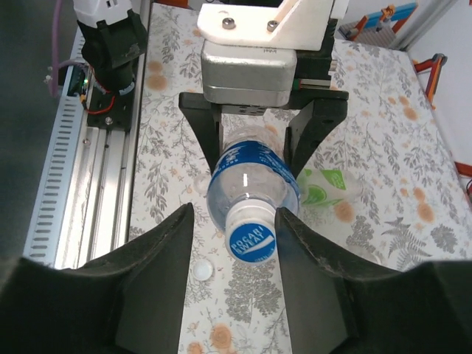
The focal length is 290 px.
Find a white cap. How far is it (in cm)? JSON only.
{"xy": [249, 228], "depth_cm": 14.7}
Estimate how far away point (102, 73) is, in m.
0.467
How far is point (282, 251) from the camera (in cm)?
12.3
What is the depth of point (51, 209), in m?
0.421
